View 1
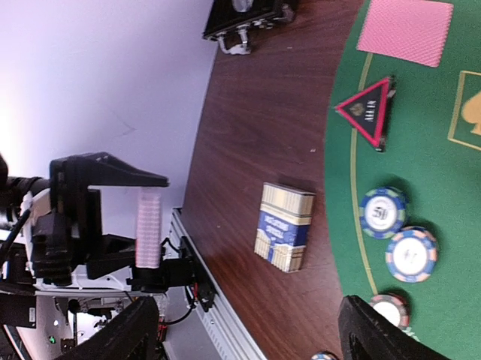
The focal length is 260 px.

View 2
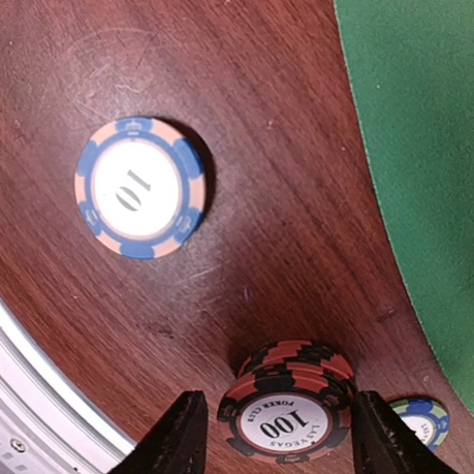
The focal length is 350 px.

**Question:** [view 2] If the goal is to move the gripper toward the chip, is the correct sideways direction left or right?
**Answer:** Left

